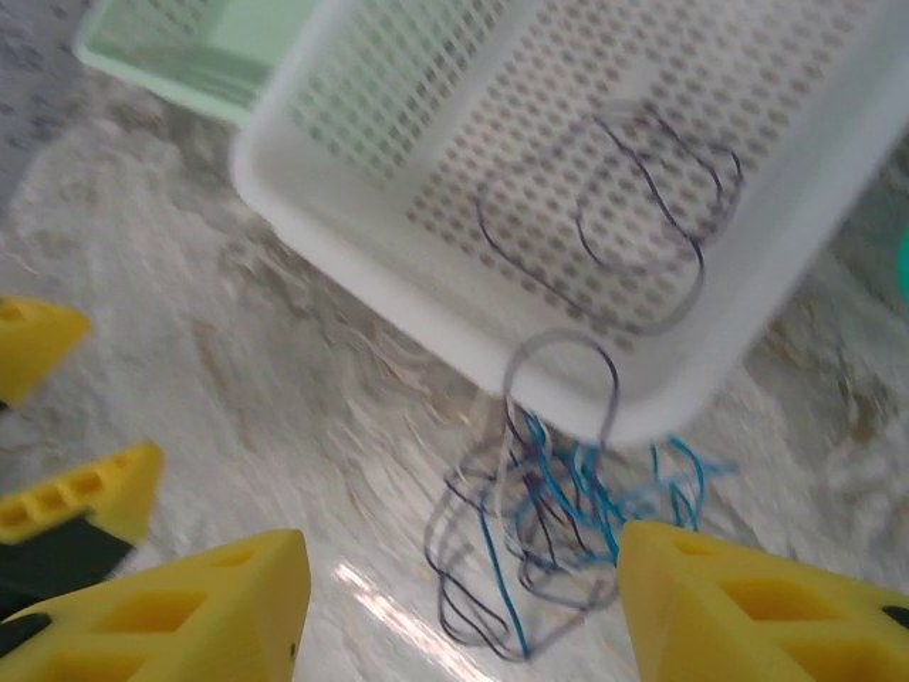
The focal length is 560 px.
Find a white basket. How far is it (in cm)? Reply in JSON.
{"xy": [399, 100], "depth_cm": 33.4}
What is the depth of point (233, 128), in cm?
45.2
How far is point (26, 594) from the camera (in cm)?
19.9
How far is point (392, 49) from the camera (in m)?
0.316
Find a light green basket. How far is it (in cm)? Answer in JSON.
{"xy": [206, 56], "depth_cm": 47.9}
